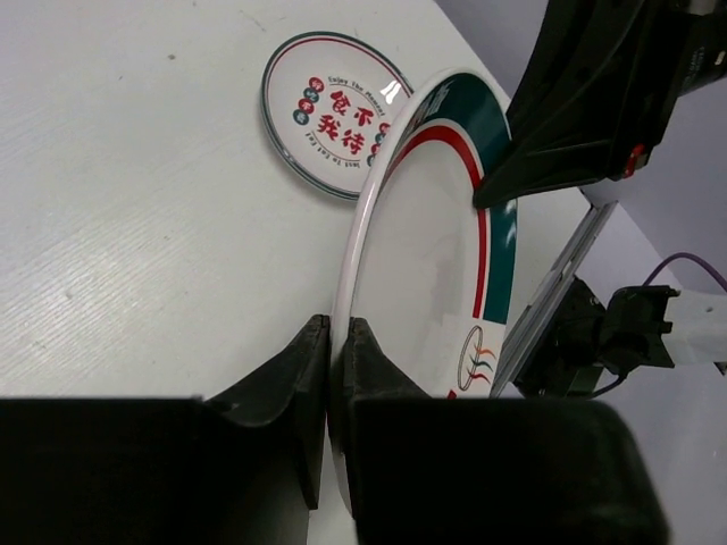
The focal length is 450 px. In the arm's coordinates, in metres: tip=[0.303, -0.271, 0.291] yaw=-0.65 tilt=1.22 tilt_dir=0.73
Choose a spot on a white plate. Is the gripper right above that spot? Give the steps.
White plate: at (334, 95)
Spot straight below the gripper: (201, 375)
Offset right in the image ≈ 0.112 m
Offset up in the image ≈ 0.317 m
Image right, in the arm's axes = (cos(yaw), sin(yaw)) = (cos(-0.65), sin(-0.65)) = (0.796, -0.605)
Image up, in the arm's axes = (-sin(yaw), cos(yaw)) = (0.605, 0.796)
Move = offset right × image right + offset up × image up = 0.112 × (0.796, -0.605) + 0.317 × (0.605, 0.796) = (0.281, 0.185) m
Target = tip + move = (0.303, -0.271) + (0.281, 0.185) = (0.584, -0.086) m
Length of the move = √(0.281² + 0.185²) = 0.336 m
Lined up (within 0.02 m)? 0.336 ≥ 0.02, so no
